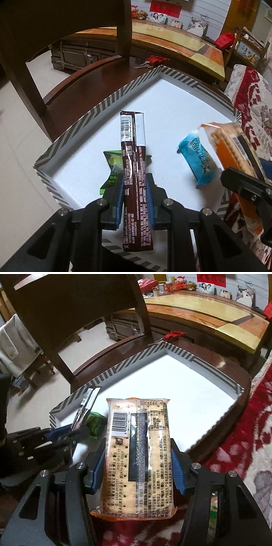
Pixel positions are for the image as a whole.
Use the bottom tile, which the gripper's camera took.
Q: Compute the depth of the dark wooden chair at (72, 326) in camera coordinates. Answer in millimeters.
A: Its depth is about 269 mm.
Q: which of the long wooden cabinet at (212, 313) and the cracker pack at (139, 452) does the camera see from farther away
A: I'd go with the long wooden cabinet.
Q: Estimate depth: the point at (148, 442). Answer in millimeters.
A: Approximately 101 mm.
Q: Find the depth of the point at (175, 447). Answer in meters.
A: That's 0.098 m.
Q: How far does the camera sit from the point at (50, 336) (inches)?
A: About 9.6 in.
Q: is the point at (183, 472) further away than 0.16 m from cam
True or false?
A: False.
